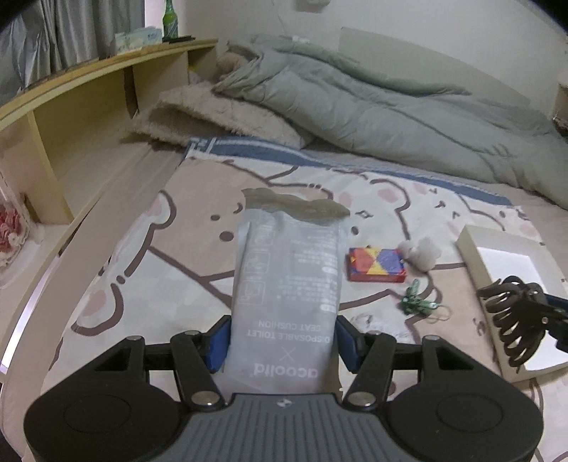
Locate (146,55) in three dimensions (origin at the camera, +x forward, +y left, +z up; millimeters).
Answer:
(492, 382, 567)

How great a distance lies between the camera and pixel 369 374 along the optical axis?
0.073m

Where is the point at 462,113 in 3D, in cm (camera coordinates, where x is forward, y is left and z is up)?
(75.5, -70.3, 58.2)

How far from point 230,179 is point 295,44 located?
2.119 ft

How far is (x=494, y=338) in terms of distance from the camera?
0.316m

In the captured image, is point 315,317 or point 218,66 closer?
point 315,317

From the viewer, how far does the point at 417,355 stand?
8.7cm

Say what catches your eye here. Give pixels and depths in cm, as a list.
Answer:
- grey toilet seat cushion packet [287,285]: 13.4 cm
- card box [376,264]: 40.7 cm
- white tray [472,259]: 40.8 cm

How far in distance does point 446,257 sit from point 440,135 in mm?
509

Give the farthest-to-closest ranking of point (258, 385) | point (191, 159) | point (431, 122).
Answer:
1. point (431, 122)
2. point (191, 159)
3. point (258, 385)

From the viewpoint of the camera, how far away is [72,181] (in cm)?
51.1

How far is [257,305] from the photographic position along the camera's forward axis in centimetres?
12.9

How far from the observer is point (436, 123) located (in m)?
0.689

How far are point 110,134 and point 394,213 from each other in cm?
95.2

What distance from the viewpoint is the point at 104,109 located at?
0.654 metres

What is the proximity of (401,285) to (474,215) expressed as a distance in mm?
370

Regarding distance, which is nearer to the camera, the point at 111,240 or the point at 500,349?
the point at 500,349

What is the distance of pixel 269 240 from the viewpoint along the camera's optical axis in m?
0.143
